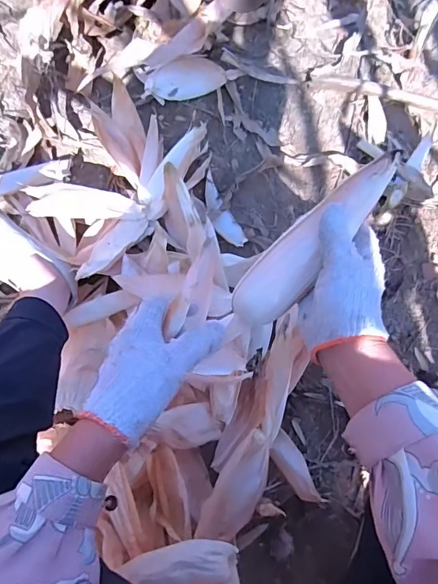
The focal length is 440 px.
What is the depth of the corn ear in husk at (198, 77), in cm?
91.9
